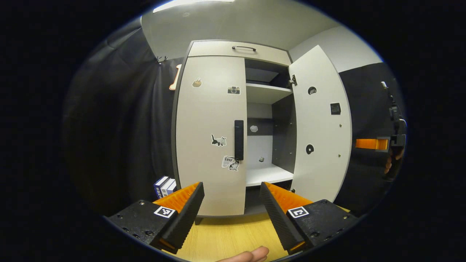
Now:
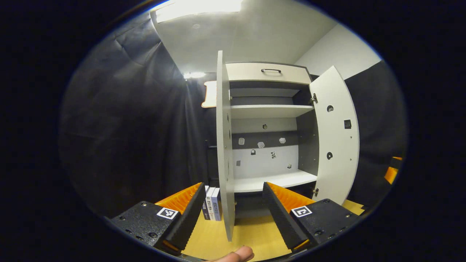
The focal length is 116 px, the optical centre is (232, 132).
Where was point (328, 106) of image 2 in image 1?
[310, 87]
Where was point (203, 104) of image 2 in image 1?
[171, 87]
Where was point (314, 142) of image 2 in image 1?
[291, 132]
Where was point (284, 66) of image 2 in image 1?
[262, 46]
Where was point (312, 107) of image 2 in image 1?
[290, 90]
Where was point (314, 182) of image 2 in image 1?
[290, 181]
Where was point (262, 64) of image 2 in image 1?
[235, 42]
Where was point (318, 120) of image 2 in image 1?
[296, 106]
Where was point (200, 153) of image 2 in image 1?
[163, 139]
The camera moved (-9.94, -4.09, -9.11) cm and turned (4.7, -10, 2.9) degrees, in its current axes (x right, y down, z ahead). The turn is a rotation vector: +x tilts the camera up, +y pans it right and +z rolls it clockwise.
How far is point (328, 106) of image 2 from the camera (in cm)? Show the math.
Match in image 1: (310, 87)
Lens distortion: too large to triangulate
Depth by eye: about 37.2 cm
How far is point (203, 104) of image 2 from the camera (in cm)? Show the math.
Match in image 1: (171, 87)
Lens distortion: too large to triangulate
Depth by eye: about 91.9 cm
